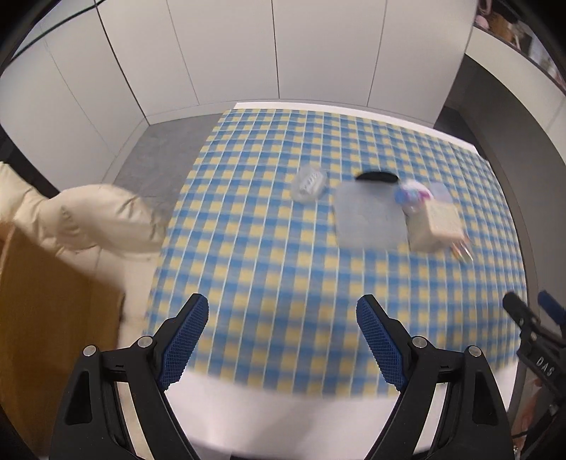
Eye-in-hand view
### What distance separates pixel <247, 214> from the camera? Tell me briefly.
Looks like 25.7 cm.

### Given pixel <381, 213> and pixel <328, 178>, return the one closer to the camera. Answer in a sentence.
Pixel <381, 213> is the nearer one.

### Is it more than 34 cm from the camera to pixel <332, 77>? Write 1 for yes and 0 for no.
1

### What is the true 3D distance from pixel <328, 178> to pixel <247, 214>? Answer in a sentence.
The distance is about 11.6 cm.

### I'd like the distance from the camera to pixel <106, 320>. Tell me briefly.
Roughly 21.5 cm.

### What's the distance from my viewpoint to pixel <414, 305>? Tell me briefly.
20.3 cm from the camera.

